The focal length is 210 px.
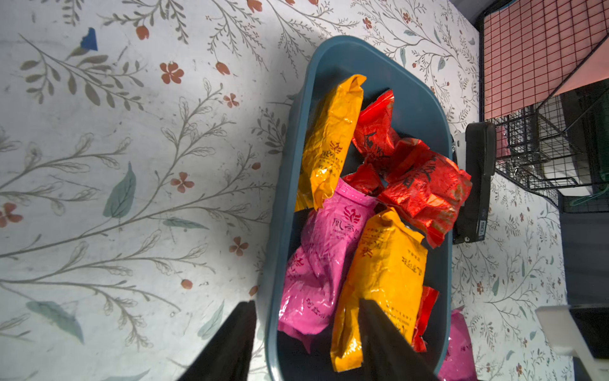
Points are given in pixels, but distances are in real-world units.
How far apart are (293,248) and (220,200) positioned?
0.073 meters

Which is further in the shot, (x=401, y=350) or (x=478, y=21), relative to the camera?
(x=478, y=21)

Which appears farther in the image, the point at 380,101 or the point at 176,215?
the point at 380,101

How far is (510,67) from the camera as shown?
36.4 cm

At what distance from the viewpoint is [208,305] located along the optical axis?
0.158m

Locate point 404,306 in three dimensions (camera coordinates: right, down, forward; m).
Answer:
(0.072, 0.077, 0.151)

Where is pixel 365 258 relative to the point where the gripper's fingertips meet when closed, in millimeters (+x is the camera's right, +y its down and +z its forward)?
(45, -5, 59)

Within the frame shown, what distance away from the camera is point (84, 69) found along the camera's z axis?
0.140 m

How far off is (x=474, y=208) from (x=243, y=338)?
12.43 inches

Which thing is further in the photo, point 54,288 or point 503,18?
point 503,18

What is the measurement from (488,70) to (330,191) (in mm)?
455

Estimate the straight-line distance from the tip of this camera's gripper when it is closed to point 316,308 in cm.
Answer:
6.5

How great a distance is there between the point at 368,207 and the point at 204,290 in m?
0.144

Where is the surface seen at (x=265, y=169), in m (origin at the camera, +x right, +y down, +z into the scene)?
(-0.034, -0.018, 0.189)

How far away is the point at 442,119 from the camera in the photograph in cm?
21.2

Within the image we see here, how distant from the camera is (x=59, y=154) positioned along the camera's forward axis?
13.0 cm

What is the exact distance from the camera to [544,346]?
40.3 cm

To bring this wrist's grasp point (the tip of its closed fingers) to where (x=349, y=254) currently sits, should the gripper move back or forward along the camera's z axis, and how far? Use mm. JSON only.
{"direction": "forward", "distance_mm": 69}

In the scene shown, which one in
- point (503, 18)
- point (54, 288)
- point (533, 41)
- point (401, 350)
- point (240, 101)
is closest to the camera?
point (401, 350)

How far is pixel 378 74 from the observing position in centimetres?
19.0

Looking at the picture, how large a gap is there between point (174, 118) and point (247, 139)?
5.5 cm

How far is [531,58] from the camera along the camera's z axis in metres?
0.341

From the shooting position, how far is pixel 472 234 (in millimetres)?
277

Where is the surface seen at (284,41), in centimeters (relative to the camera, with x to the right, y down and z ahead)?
(-1.9, -14.0, 21.4)

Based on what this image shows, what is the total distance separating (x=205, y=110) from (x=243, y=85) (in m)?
0.040

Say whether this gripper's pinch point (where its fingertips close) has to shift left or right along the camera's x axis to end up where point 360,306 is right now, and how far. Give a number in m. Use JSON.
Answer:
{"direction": "right", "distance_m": 0.025}

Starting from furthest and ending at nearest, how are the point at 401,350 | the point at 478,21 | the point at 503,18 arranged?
the point at 478,21 → the point at 503,18 → the point at 401,350
